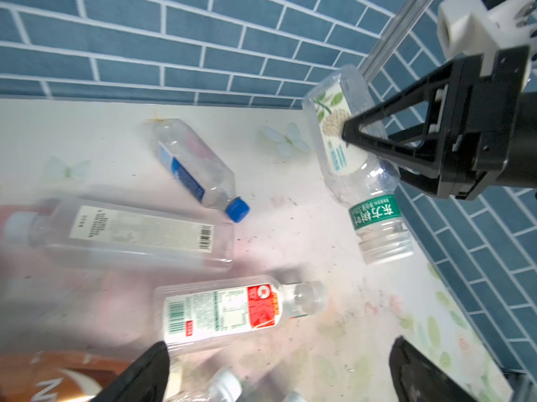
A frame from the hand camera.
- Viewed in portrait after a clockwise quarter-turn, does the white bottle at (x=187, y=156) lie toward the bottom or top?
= top
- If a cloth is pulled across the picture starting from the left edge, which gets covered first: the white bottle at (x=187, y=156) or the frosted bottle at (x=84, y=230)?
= the frosted bottle
